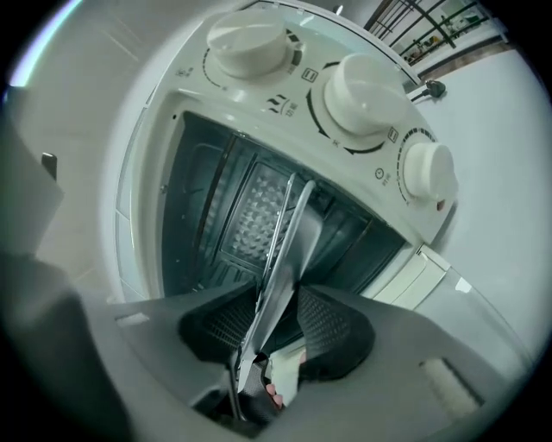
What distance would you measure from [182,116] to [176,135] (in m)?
0.01

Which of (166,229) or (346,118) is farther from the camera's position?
(166,229)

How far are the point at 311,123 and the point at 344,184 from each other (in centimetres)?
3.6

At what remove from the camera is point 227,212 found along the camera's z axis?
0.976ft

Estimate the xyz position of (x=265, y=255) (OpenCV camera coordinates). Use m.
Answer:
(-0.039, 0.104, 0.369)

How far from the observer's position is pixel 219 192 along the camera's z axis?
10.49 inches

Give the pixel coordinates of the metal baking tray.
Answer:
(288, 250)

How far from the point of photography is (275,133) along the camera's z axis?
0.186 ft

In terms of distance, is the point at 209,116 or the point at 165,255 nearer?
the point at 209,116

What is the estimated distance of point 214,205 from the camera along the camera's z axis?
0.28 m

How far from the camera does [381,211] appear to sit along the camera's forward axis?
0.07 meters

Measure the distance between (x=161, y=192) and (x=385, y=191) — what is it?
14.5cm

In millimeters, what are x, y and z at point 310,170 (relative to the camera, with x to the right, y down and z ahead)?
(18, -28, 72)

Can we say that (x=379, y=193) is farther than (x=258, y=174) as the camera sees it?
No

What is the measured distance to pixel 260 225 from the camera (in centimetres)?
33.6

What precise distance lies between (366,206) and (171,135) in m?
0.13

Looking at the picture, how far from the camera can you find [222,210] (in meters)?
0.29

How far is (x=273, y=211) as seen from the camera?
32.1cm

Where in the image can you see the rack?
[273, 238]
